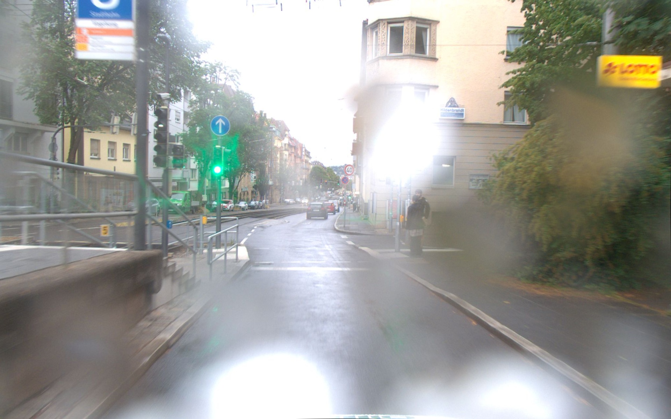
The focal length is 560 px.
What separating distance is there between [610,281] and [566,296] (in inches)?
47.2

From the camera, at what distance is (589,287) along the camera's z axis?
971 cm

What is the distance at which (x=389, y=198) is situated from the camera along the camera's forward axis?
28876 millimetres

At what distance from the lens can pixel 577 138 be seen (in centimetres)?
1016

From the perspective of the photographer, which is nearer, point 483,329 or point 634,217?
point 483,329

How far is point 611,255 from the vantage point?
34.2 ft

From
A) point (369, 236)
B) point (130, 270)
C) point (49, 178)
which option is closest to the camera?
point (130, 270)

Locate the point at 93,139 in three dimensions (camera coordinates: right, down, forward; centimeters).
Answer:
(-2079, -534, 4736)

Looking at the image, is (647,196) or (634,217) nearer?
(634,217)

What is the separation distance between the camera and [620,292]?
9.14 metres

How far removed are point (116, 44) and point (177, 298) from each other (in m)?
3.40

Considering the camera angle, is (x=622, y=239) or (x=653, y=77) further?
(x=622, y=239)

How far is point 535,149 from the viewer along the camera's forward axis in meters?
10.7

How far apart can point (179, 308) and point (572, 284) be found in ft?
21.1

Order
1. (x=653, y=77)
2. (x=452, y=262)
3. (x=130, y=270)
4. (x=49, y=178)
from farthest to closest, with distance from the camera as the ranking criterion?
1. (x=49, y=178)
2. (x=452, y=262)
3. (x=653, y=77)
4. (x=130, y=270)

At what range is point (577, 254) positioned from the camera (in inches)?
406

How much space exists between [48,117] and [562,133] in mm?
29190

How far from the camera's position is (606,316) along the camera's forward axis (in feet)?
24.2

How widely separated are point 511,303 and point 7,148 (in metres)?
6.67

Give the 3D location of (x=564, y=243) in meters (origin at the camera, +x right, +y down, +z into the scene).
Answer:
(4.04, 0.64, 10.19)

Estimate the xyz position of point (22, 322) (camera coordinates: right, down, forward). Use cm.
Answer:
(-209, 73, 370)

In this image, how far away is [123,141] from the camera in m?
53.3

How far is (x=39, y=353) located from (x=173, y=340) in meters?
2.03
